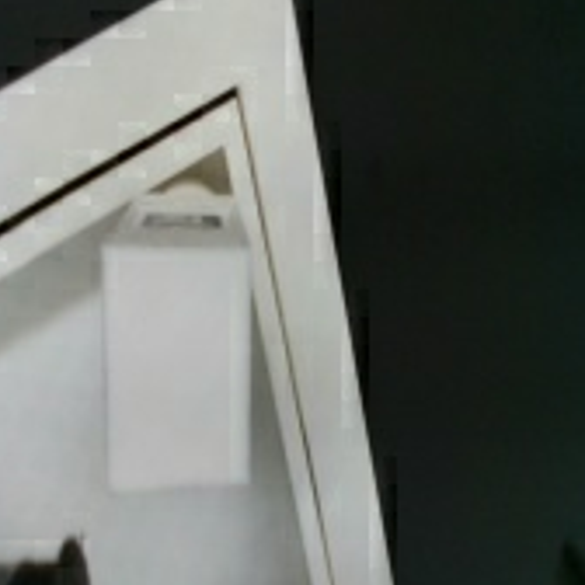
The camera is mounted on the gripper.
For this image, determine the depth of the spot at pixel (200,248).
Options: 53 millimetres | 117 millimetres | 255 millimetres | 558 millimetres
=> 117 millimetres
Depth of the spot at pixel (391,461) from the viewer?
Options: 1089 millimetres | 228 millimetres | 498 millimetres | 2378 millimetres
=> 228 millimetres
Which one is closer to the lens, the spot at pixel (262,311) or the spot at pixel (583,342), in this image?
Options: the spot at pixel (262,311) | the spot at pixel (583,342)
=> the spot at pixel (262,311)
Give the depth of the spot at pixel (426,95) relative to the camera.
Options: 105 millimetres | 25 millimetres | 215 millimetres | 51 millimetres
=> 215 millimetres
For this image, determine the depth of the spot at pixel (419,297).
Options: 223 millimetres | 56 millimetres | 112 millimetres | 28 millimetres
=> 223 millimetres
